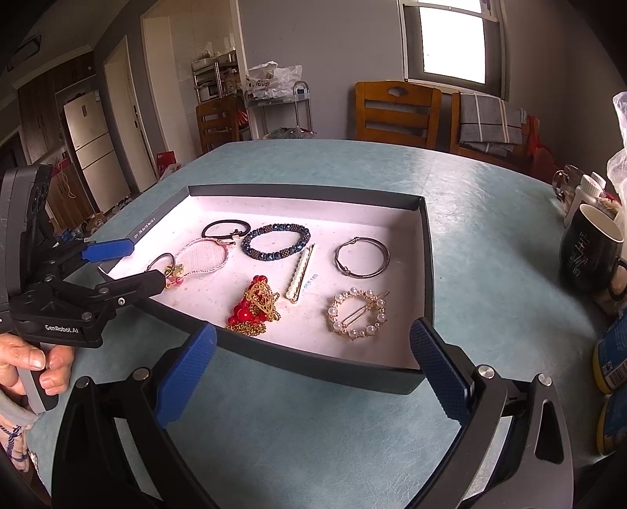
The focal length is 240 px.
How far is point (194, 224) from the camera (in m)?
0.287
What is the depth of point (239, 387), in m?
0.133
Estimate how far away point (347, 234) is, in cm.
23.6
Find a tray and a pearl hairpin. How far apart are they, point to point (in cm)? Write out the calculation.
Tray: pixel (301, 343), depth ≈ 15.4 cm
Pearl hairpin: pixel (340, 325), depth ≈ 15.4 cm
Difference across the image ≈ 2.9 cm
Depth difference = 15.4 - 15.4 = 0.0 cm
Distance = sqrt(difference across the image^2 + depth difference^2) = sqrt(2.9^2 + 0.0^2) = 2.9 cm
